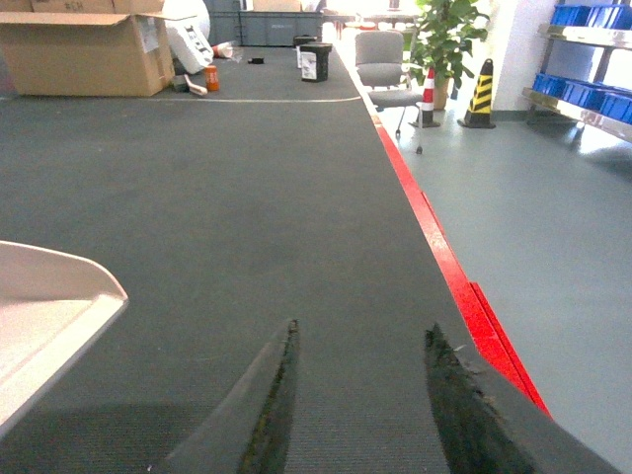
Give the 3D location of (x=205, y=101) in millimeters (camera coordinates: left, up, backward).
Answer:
(397, 487, -1331)

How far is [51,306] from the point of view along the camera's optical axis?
304mm

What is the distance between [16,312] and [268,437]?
318mm

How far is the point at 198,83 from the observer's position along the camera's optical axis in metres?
1.601

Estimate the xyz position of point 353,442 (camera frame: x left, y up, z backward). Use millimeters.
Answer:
(-23, -155, -307)

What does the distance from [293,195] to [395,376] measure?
43.5 cm

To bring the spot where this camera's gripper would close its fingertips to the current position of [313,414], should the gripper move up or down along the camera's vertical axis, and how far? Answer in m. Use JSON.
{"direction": "down", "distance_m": 0.119}

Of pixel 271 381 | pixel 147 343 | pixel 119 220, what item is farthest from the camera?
pixel 119 220

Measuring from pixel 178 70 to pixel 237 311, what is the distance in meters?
1.663

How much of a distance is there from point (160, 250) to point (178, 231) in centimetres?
5.4

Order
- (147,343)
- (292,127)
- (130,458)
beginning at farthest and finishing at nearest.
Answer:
(292,127), (147,343), (130,458)

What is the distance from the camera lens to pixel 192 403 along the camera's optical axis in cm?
33.8

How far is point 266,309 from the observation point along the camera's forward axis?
44.5cm

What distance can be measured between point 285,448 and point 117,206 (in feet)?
2.217

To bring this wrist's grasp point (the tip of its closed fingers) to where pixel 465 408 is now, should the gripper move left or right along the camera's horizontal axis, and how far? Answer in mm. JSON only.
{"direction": "right", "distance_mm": 18}

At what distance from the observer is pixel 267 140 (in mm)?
985

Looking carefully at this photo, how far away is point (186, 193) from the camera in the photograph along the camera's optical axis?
717 millimetres

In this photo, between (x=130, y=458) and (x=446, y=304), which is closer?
(x=130, y=458)

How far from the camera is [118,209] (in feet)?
2.151

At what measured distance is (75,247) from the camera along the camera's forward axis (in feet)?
1.809

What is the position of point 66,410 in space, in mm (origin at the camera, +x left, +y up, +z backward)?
(216, -139, -329)

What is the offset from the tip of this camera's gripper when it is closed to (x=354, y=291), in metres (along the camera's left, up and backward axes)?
(-0.028, -0.033, -0.374)

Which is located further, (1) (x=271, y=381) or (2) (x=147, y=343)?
(2) (x=147, y=343)

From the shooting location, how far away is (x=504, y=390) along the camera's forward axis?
0.241ft

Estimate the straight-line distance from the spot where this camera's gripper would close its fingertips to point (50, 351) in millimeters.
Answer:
239

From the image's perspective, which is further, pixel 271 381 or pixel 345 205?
pixel 345 205

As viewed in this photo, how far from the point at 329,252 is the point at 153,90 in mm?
1191
